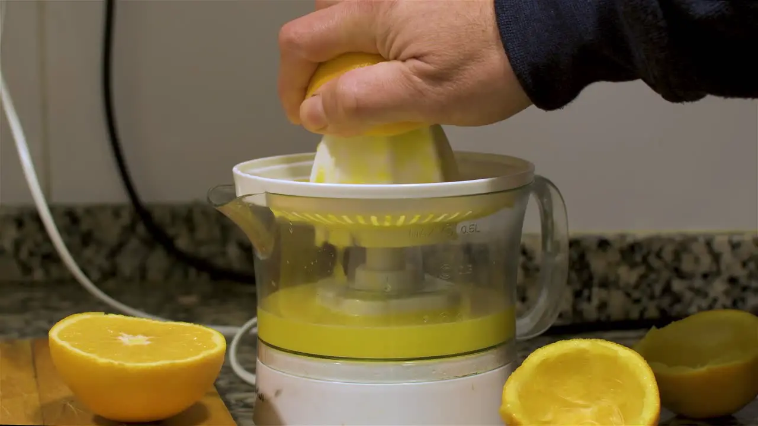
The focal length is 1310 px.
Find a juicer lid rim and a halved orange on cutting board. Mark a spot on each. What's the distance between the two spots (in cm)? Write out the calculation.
Juicer lid rim: at (378, 191), depth: about 58.9 cm
Halved orange on cutting board: at (135, 364), depth: about 60.6 cm
Offset in the image plane: about 13.8 cm
Depth offset = 60.6 - 58.9 = 1.7 cm
Total distance = sqrt(offset in the image plane^2 + depth offset^2) = sqrt(13.8^2 + 1.7^2) = 13.9 cm
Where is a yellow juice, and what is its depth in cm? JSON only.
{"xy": [383, 331], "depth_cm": 61.5}
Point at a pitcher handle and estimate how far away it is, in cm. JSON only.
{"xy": [549, 261], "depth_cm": 68.3}
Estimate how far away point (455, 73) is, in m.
0.590
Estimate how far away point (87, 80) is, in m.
0.863
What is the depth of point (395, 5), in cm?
60.7
